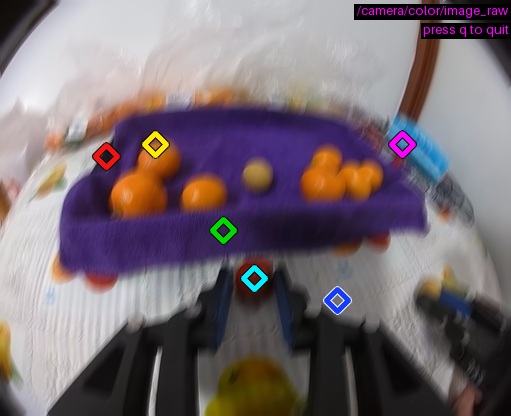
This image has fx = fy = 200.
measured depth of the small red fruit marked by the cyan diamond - 4.3 inches.
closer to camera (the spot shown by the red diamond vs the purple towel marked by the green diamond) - The purple towel marked by the green diamond.
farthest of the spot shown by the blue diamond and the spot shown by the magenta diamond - The spot shown by the magenta diamond.
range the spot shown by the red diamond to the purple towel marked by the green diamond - 6.1 inches.
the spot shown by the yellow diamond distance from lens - 6.2 inches.
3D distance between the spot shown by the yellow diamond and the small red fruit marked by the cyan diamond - 5.8 inches.
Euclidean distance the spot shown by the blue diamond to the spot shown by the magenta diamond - 14.8 inches.
